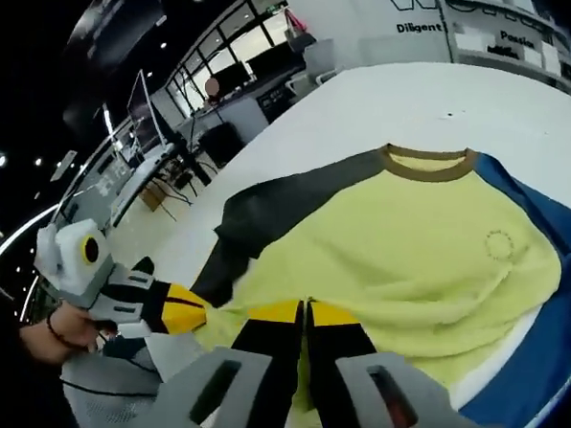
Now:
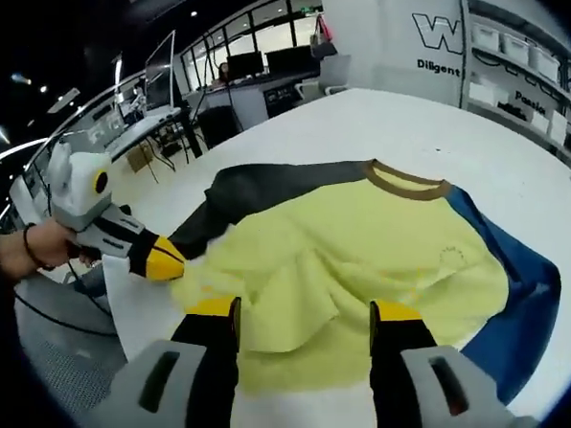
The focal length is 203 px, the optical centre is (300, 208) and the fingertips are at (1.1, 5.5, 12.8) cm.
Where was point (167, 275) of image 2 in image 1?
[190, 325]
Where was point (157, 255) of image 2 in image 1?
[172, 307]
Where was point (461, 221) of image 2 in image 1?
[498, 195]
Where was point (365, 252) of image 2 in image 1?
[404, 261]
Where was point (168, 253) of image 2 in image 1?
[183, 301]
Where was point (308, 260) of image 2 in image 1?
[344, 284]
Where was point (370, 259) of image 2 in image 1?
[411, 268]
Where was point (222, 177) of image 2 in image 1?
[231, 207]
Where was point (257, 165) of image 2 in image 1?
[265, 183]
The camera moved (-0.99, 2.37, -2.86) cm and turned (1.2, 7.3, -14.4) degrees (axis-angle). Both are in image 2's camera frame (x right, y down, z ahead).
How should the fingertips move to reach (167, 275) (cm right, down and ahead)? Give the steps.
Match in image 1: (190, 325)
Lens distortion: too large to triangulate
Depth ~ 16.3 cm
Right of the camera ~ -13.3 cm
Down from the camera ~ 6.7 cm
Offset = (right, down, depth) - fingertips = (-13.3, 6.7, 16.3) - (1.1, 5.5, 12.8) = (-14.4, 1.2, 3.5) cm
Between the fingers? no
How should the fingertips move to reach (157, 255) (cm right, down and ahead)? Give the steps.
Match in image 1: (172, 307)
Lens distortion: too large to triangulate
Depth ~ 16.1 cm
Right of the camera ~ -14.2 cm
Down from the camera ~ 4.7 cm
Offset = (right, down, depth) - fingertips = (-14.2, 4.7, 16.1) - (1.1, 5.5, 12.8) = (-15.3, -0.8, 3.3) cm
Between the fingers? no
